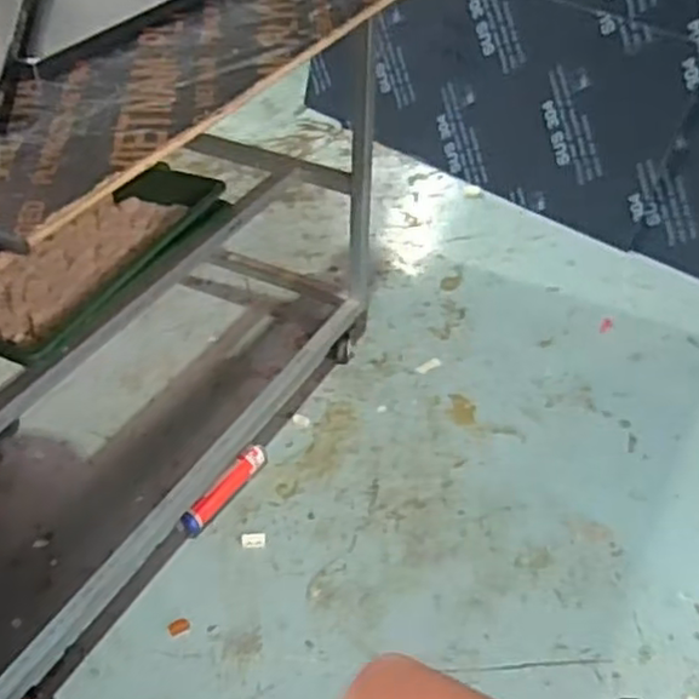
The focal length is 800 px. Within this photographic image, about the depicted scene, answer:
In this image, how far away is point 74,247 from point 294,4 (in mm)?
509

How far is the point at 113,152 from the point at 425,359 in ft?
3.181

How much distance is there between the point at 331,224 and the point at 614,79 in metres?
0.743

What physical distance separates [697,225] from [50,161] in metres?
1.565

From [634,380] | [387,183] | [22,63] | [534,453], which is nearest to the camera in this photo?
[22,63]

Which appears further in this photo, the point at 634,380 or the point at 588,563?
the point at 634,380

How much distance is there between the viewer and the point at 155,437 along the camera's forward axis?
1.504 metres

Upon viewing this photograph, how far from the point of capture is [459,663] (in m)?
1.182

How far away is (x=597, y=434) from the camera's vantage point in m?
1.545

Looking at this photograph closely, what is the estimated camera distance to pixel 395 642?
1.193 m

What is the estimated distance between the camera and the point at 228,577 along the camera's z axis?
50.16 inches

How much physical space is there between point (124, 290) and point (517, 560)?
2.495 ft

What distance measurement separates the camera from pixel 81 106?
0.937 metres

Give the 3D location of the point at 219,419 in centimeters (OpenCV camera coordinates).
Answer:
(-25.2, 14.4, 155.8)

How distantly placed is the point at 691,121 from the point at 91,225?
4.340 ft

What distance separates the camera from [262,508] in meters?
1.396

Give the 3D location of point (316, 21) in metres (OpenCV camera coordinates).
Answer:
(-0.044, -0.428, 1.158)

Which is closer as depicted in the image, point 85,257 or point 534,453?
point 85,257

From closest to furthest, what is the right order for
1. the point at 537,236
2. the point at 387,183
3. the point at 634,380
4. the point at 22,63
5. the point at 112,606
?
the point at 22,63, the point at 112,606, the point at 634,380, the point at 537,236, the point at 387,183

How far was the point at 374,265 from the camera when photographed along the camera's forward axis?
2048 millimetres

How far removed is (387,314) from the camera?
6.030 feet

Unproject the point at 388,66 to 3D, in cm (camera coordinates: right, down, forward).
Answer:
(10.6, -75.8, 236.4)

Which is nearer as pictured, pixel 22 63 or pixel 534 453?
pixel 22 63
